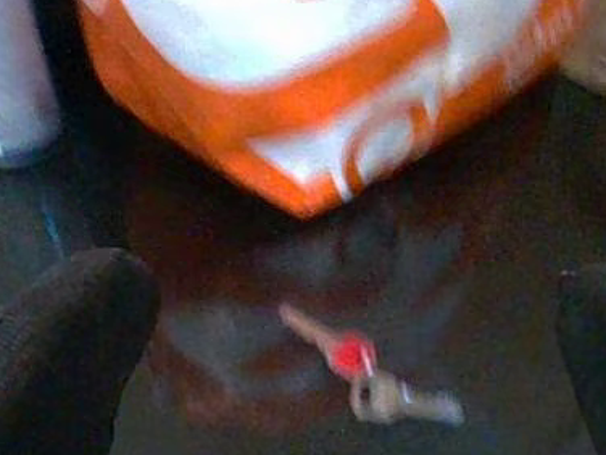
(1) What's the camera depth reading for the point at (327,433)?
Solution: 10.7 inches
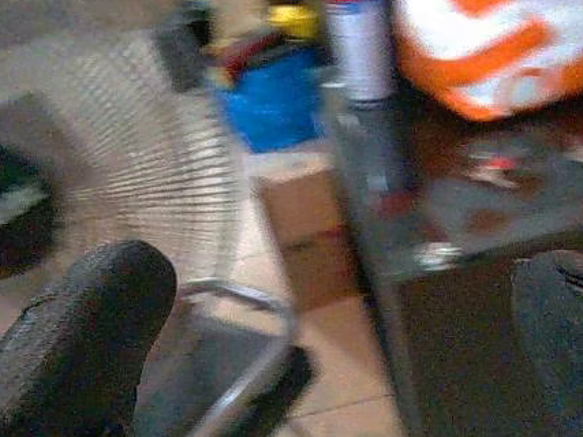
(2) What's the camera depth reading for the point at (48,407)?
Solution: 2.5 inches
